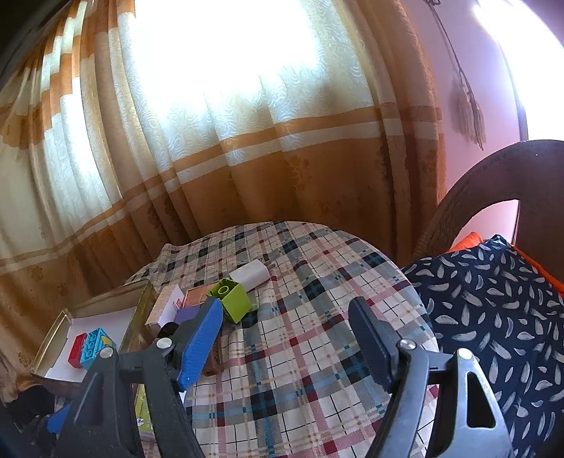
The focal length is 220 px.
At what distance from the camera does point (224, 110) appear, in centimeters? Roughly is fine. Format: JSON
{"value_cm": 41}
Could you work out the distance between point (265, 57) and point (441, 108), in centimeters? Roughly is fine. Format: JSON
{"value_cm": 41}
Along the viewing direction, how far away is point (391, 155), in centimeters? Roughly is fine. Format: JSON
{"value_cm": 37}
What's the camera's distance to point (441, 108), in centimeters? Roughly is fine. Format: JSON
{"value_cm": 32}
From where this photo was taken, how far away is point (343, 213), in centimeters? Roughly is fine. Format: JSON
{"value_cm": 52}
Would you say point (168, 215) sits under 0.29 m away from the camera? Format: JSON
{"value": false}
